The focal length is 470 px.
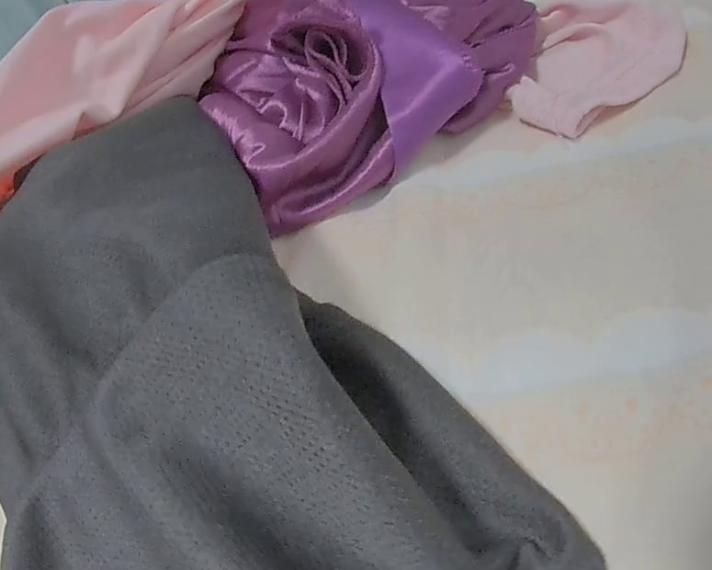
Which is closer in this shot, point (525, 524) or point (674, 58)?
point (525, 524)

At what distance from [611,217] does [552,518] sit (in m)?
0.09

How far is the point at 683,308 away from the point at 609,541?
0.190 feet

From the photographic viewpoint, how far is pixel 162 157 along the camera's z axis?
0.14 meters

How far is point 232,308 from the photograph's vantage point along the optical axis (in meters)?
0.09

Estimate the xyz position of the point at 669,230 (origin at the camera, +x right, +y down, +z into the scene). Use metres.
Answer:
(0.084, -0.017, 0.119)

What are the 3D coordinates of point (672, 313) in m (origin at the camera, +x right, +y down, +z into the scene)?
(0.074, 0.004, 0.103)

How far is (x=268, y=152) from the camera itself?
0.16 metres

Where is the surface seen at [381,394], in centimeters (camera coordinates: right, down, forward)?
(0.6, 2.3, 10.1)

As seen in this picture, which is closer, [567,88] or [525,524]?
[525,524]

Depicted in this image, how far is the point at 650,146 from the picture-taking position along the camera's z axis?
5.62 inches

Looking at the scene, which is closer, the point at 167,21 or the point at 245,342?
the point at 245,342

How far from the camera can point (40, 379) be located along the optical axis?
0.353 feet

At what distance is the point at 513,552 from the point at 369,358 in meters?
0.05

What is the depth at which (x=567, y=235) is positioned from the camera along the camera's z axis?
0.13 meters

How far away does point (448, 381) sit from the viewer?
0.359 feet

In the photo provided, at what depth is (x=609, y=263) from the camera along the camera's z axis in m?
0.12

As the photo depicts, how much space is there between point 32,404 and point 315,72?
14.3 cm

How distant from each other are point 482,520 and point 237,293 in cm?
6.6

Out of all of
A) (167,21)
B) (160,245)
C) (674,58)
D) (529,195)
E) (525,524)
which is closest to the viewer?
(525,524)

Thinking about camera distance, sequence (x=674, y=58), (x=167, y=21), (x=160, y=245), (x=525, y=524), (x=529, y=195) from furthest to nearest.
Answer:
(x=167, y=21), (x=674, y=58), (x=529, y=195), (x=160, y=245), (x=525, y=524)

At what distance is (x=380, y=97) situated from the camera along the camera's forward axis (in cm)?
16.2

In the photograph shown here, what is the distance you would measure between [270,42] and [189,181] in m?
0.08
